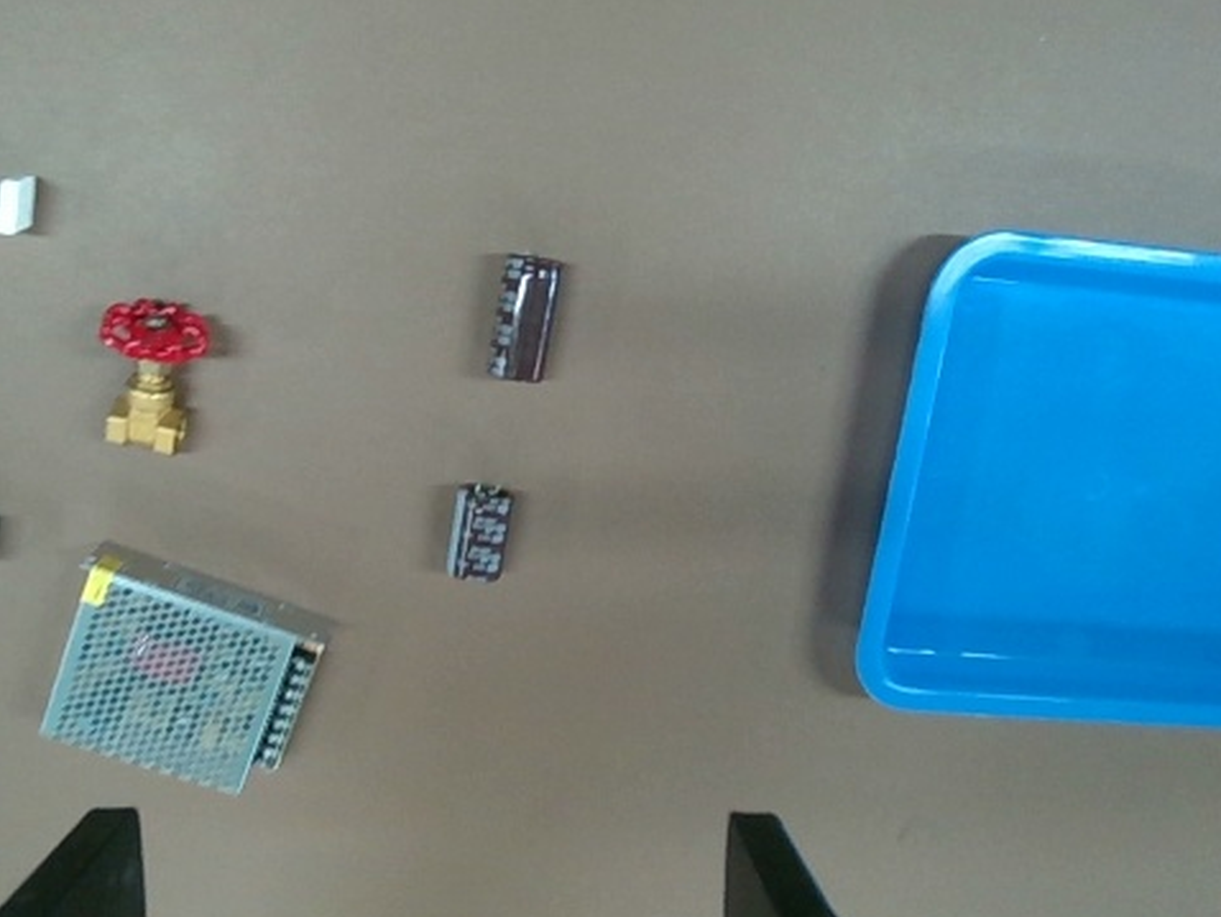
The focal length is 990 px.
Operator: Estimate the red valve's real width, not how big it looks in the image.
Robot: 4.8 centimetres
Operator: I want to know how far the red valve is from the camera.
Robot: 47.4 centimetres
